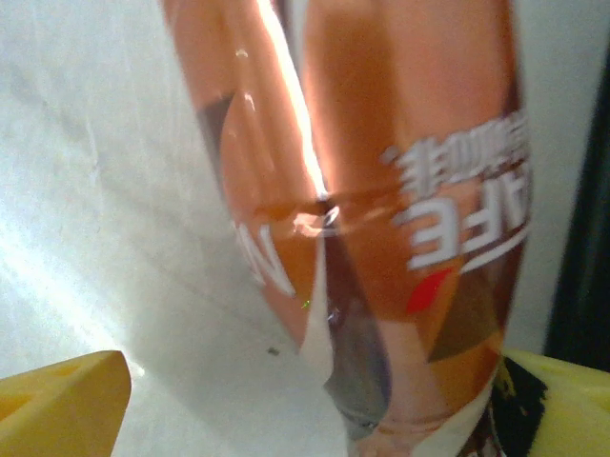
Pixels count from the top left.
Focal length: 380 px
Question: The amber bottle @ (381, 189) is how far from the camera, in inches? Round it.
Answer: About 2 in.

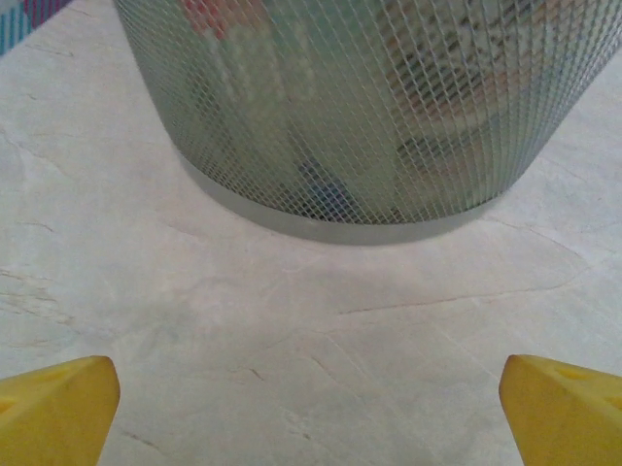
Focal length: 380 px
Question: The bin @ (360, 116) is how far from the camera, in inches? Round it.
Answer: About 4 in.

